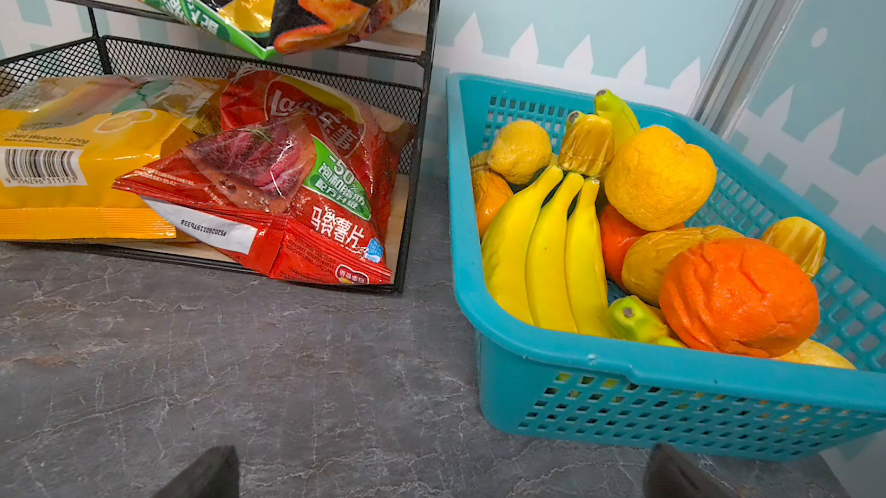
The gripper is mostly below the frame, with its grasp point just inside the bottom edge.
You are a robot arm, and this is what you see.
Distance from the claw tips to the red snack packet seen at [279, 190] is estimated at 8 inches.
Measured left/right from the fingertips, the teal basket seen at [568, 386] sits 2 inches to the right.
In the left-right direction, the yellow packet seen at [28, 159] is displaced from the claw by 9 inches to the left.
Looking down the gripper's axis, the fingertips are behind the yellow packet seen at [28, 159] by 7 inches.
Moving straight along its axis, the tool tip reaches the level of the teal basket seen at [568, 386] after 3 inches.
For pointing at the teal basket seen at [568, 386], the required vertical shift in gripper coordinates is down.
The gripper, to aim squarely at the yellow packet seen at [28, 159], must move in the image up.
